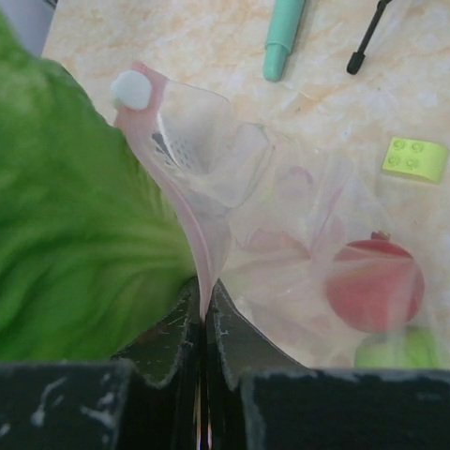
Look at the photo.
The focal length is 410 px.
**How wide is the light green block located at 414,161, for grasping purposes, in cm?**
3.5cm

**Guess how far the light green block located at 414,161 is from the lens. (Unit: cm)**
36.2cm

